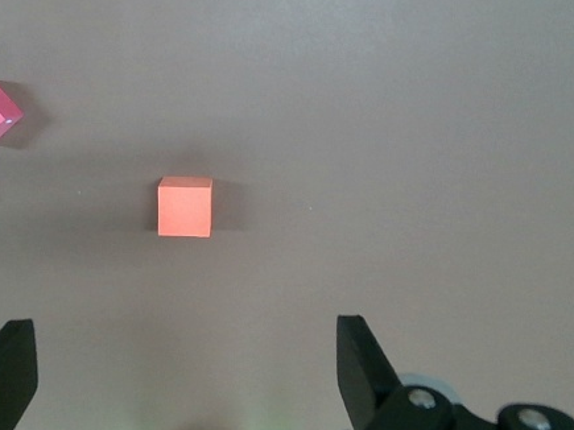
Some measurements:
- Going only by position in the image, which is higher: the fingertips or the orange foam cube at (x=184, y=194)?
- The orange foam cube at (x=184, y=194).
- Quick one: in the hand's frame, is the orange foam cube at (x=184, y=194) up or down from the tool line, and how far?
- Down: 5.4 cm.
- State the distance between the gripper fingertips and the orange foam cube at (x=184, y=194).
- Roughly 43.6 cm.
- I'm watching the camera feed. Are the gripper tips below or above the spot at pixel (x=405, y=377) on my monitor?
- Above.
